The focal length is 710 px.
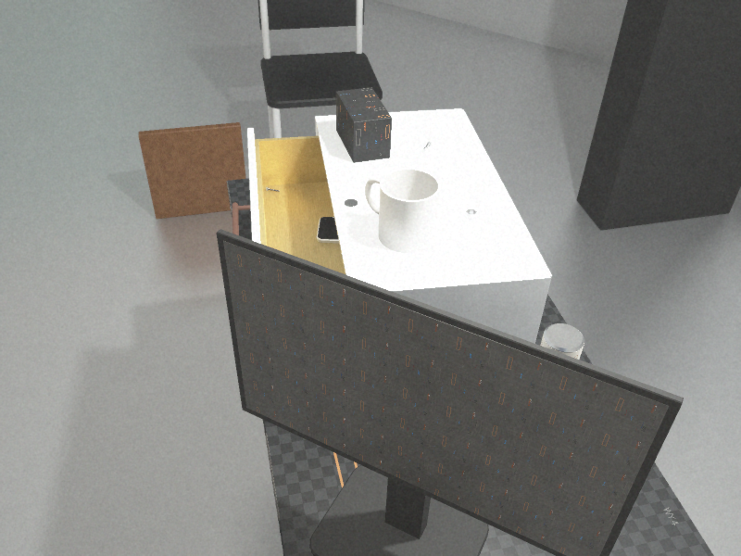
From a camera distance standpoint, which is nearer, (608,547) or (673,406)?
(673,406)

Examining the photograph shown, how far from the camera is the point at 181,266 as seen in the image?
260.1cm

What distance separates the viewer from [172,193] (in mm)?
2756

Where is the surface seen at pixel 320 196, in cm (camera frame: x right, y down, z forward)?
(-9.9, -16.0, 139.8)

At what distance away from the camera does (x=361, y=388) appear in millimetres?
843

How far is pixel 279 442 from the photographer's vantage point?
3.718 feet

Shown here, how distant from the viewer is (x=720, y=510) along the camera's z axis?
1890 mm

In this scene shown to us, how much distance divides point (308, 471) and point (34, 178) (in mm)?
2450

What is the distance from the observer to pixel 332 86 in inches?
107.05

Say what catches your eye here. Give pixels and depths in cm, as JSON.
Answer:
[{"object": "box", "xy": [363, 124], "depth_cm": 119.6}]

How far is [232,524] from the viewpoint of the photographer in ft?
5.984

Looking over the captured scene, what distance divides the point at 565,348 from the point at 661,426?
48.3 centimetres

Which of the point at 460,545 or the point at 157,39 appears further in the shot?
the point at 157,39

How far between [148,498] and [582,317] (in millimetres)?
1501

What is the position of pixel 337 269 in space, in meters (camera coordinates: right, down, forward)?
(-0.057, -0.015, 1.231)

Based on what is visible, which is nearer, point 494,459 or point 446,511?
point 494,459

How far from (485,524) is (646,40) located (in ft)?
6.328

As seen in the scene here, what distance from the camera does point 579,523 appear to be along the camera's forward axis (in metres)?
0.795
